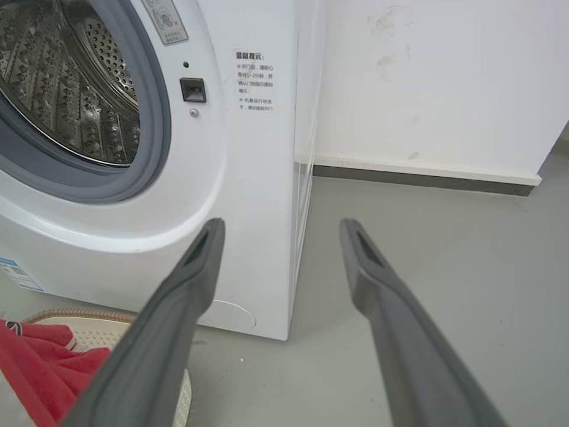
> how much farther is the surface at (25, 103) compared to the surface at (153, 197)
Options: 2.7 inches | 1.8 inches | 4.1 inches
2.7 inches
> Which is farther away in this picture, the surface at (433, 187) or the surface at (136, 70)?
Options: the surface at (433, 187) | the surface at (136, 70)
the surface at (433, 187)
> Identify the one closer to the camera: the surface at (161, 97) or the surface at (146, 215).
Options: the surface at (161, 97) | the surface at (146, 215)
the surface at (161, 97)
> Estimate the camera's range to the surface at (558, 28).
Options: 53.4 inches | 25.1 inches | 11.8 inches | 5.6 inches
25.1 inches
> Based on this photo, what's the distance between the surface at (25, 103) and the surface at (136, 70)?
Options: 7.6 inches | 13.6 inches
13.6 inches
